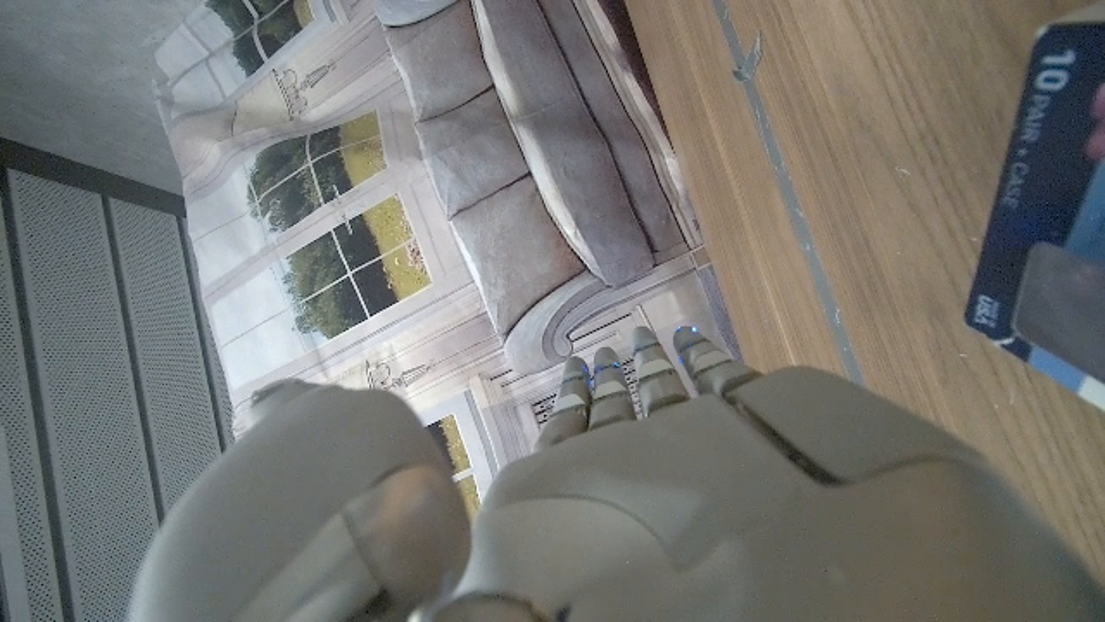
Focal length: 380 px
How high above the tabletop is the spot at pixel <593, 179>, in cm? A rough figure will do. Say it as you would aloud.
twelve centimetres
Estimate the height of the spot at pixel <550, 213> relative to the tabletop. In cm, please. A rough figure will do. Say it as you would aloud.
nineteen centimetres
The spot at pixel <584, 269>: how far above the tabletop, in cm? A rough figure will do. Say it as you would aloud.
seventeen centimetres
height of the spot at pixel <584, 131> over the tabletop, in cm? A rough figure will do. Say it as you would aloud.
eleven centimetres
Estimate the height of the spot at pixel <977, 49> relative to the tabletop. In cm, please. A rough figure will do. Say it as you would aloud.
zero centimetres
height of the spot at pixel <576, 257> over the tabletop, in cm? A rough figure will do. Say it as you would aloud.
seventeen centimetres
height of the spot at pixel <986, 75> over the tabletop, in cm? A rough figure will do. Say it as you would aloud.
zero centimetres
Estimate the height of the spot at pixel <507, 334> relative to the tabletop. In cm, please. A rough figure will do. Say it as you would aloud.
thirty-one centimetres
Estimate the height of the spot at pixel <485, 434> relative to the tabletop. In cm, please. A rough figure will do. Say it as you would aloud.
thirty-eight centimetres
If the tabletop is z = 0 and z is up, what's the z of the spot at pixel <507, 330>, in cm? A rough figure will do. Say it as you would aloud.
thirty-one centimetres
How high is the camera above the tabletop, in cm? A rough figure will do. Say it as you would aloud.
fourteen centimetres
